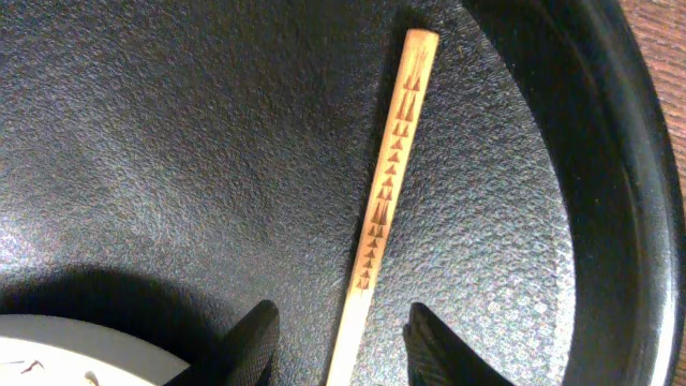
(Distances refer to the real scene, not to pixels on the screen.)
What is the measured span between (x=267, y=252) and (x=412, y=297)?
0.165 ft

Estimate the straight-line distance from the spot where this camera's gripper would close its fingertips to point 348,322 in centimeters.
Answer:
2.4

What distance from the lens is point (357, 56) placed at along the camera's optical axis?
0.301ft

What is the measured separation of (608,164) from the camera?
84mm

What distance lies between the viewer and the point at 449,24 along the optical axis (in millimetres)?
87

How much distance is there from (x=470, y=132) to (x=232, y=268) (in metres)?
0.09

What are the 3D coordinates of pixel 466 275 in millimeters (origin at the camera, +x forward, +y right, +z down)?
(111, 41, 27)

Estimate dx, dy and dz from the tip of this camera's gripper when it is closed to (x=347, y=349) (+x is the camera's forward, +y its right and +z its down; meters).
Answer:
(0.026, 0.003, 0.020)

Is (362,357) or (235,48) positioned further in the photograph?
(362,357)

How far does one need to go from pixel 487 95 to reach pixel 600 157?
0.03 m

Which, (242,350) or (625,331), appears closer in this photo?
(242,350)

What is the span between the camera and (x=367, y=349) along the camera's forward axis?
12.4 centimetres

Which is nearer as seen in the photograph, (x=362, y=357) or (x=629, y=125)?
(x=629, y=125)

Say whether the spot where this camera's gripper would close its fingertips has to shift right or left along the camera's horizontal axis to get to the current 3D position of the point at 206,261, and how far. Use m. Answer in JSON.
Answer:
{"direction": "left", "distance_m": 0.045}

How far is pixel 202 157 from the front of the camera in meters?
0.10

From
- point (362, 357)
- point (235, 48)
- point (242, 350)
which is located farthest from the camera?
point (362, 357)

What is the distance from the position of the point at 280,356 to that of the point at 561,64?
126mm

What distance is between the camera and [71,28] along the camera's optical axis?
9.4 centimetres

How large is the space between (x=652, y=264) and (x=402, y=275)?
0.210 ft

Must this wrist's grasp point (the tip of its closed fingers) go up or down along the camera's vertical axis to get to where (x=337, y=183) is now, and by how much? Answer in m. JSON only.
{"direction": "up", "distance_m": 0.037}

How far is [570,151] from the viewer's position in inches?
3.55

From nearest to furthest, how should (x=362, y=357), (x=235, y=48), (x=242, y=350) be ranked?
(x=242, y=350) < (x=235, y=48) < (x=362, y=357)

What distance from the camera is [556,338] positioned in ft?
0.38

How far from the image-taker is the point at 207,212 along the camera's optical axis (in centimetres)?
11.1

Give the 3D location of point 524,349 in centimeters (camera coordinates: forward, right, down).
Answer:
(11.9, 6.4, 5.4)

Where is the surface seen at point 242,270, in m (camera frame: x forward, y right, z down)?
(0.117, -0.033, 0.026)

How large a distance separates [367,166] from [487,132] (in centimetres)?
3.4
